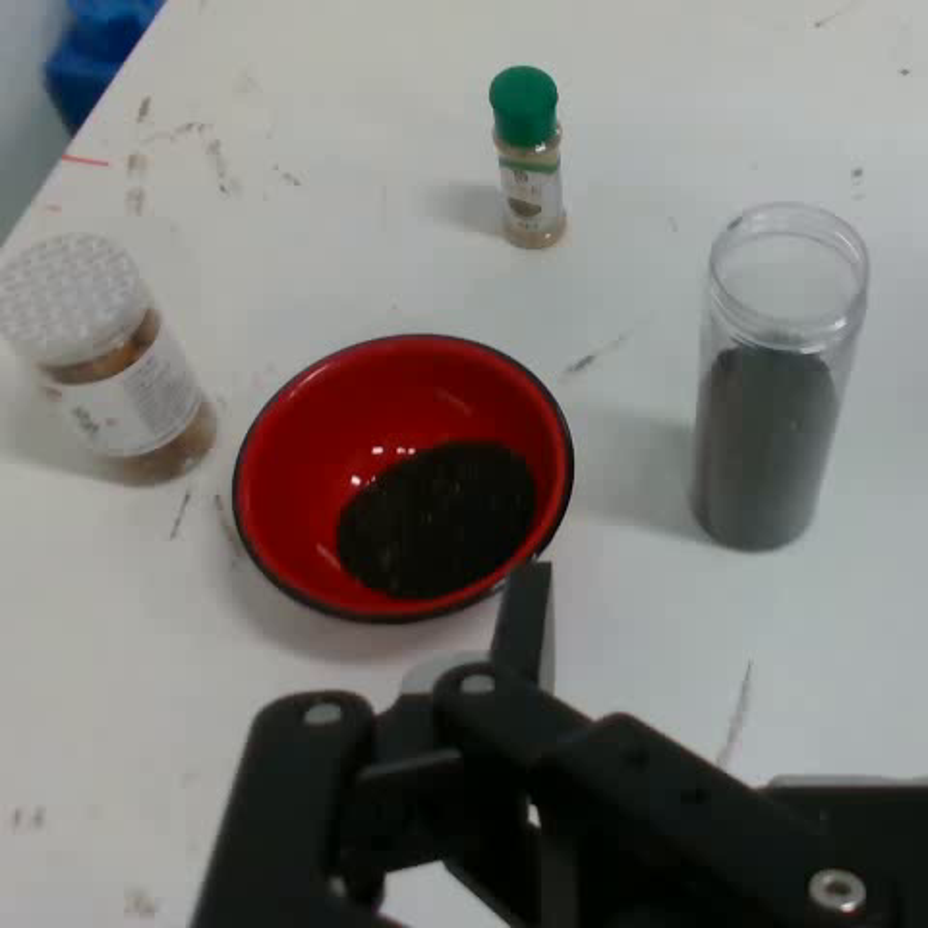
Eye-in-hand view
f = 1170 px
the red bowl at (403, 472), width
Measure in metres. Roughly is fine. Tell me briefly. Edge to edge, the red bowl at (403, 472) spans 0.16 metres.
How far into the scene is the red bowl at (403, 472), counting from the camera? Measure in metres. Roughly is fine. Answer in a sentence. The z-distance from the camera to the red bowl at (403, 472) is 0.59 metres.
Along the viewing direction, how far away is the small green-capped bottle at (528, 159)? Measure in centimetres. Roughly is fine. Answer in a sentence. The small green-capped bottle at (528, 159) sits 63 centimetres from the camera.
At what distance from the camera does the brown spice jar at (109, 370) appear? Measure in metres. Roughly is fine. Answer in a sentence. From the viewpoint of this photo, the brown spice jar at (109, 370) is 0.53 metres away.
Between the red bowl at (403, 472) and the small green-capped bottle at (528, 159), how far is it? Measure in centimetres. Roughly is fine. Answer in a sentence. Measured in 3D, the distance from the small green-capped bottle at (528, 159) to the red bowl at (403, 472) is 18 centimetres.
